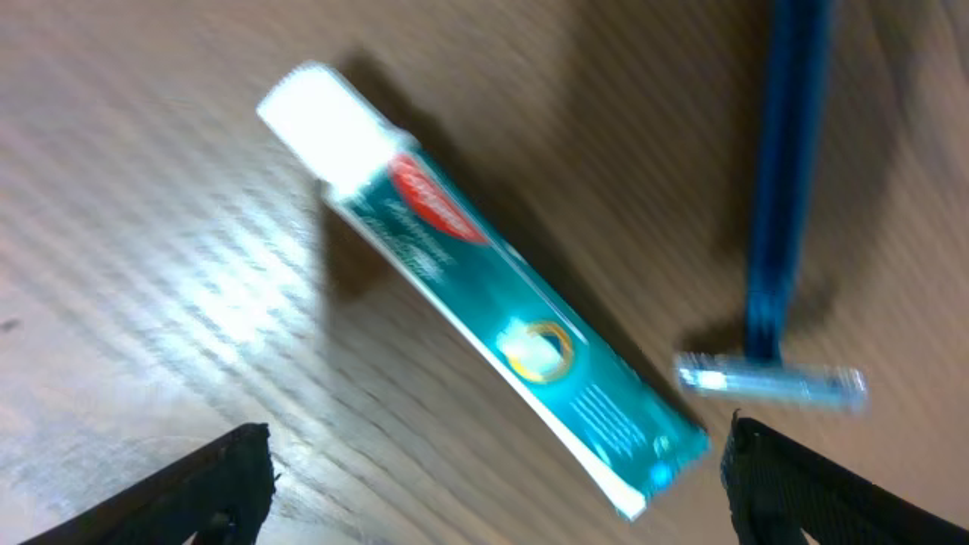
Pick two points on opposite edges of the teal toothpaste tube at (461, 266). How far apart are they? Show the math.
Physical span ≈ 14.6 cm
Endpoints: (281, 80), (671, 482)
Span in pixels = √((671 − 281)² + (482 − 80)²) = 560 px
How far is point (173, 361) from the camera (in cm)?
12.4
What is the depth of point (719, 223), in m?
0.132
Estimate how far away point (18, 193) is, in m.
0.110
